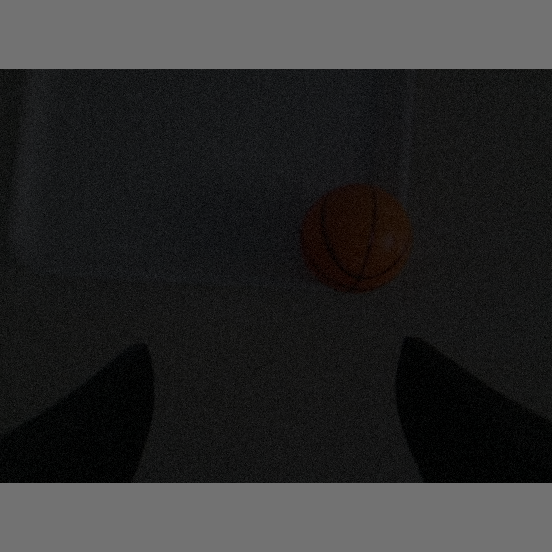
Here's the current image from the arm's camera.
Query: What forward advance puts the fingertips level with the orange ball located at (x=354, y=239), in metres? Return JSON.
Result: {"estimate_m": 0.097}
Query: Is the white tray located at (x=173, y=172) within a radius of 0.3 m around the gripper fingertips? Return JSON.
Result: {"estimate": true}
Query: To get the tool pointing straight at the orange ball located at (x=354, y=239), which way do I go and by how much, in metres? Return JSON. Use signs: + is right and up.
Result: {"right_m": 0.039, "up_m": 0.010}
